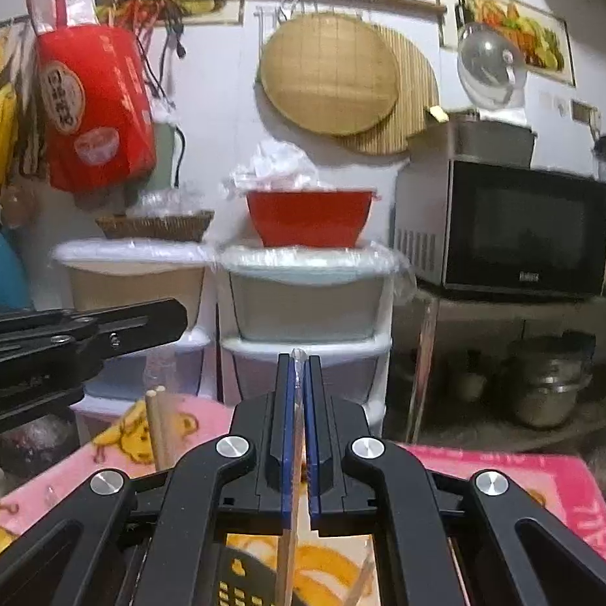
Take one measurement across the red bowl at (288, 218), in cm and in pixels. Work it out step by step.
True size: about 23.3 cm
Opposite edges: (252, 218), (366, 218)
Size in pixels = 366 - 252 = 114 px
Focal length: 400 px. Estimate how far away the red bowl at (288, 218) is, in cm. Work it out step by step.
Depth = focal length * true size / size in pixels = 400 * 23.3 / 114 = 81.8 cm
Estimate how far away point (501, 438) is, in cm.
83.2
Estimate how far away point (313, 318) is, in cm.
75.0
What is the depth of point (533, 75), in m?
1.07
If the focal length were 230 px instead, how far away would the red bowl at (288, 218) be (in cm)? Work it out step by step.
Depth = focal length * true size / size in pixels = 230 * 23.3 / 114 = 47.0 cm
